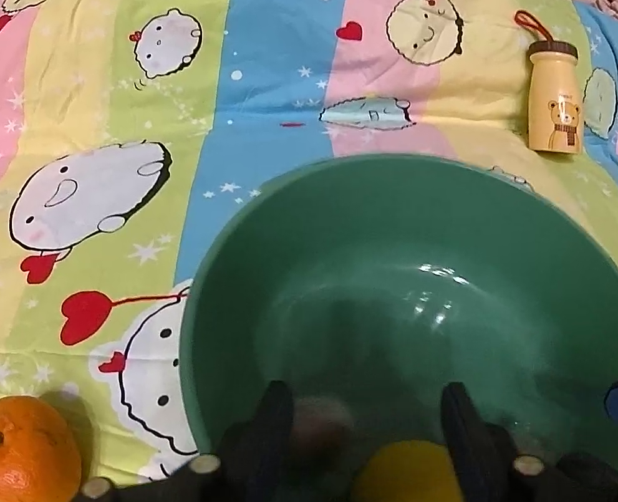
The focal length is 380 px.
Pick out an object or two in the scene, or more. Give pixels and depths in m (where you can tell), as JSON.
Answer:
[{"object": "orange", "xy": [26, 468]}, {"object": "yellow bear-print bottle", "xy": [555, 100], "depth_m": 0.341}, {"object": "green bowl", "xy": [309, 237], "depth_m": 0.200}, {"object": "yellow fruit", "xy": [411, 496], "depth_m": 0.112}, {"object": "blurred plastic-wrapped red fruit", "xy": [319, 429], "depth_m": 0.159}]

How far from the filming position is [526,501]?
0.185ft

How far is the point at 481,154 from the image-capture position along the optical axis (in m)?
0.356

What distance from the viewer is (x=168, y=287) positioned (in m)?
0.232

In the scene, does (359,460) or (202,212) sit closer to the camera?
(359,460)

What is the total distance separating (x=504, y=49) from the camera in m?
0.370

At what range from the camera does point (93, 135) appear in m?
0.367

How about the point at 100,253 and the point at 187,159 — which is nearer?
the point at 100,253

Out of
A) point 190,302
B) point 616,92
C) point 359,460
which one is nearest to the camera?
point 190,302

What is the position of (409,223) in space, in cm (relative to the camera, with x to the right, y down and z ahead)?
(5.7, -1.6, 21.5)

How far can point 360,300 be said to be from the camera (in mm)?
219

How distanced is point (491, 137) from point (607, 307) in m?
0.296

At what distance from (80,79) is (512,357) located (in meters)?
0.484

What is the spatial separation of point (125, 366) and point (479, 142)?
38.9 cm

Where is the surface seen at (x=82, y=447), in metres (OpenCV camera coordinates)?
(-0.126, 0.097, 0.158)

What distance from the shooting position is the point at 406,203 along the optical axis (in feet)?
0.682

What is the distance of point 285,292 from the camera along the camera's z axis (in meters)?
0.206

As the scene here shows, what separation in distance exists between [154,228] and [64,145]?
0.213 meters
